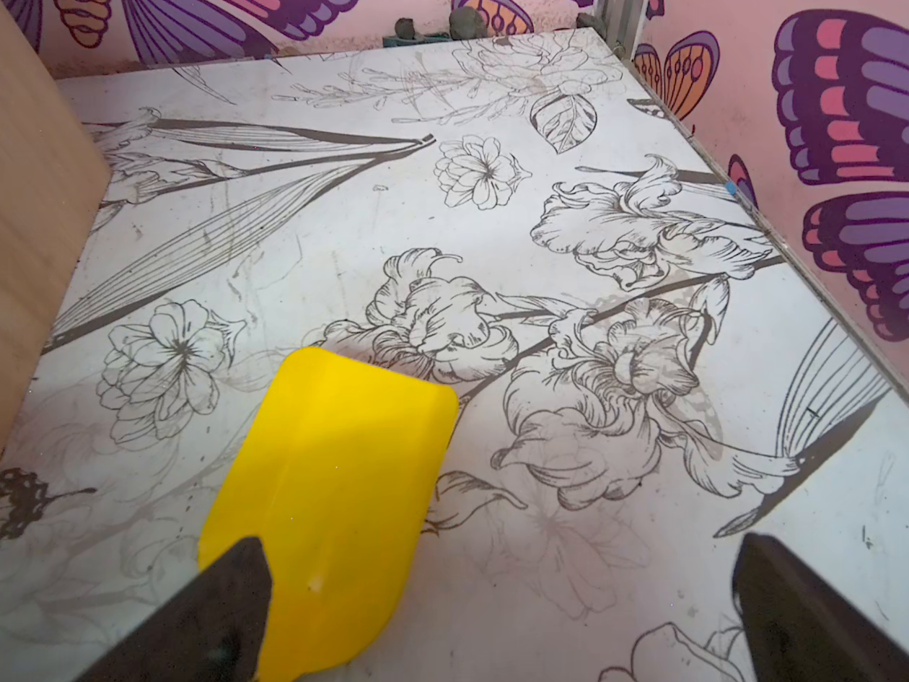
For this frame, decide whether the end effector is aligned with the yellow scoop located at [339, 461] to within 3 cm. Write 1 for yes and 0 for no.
0

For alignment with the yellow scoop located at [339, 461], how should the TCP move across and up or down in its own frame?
5.9 cm to the left, 3.8 cm down

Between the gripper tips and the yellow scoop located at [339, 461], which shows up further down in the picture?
the gripper tips

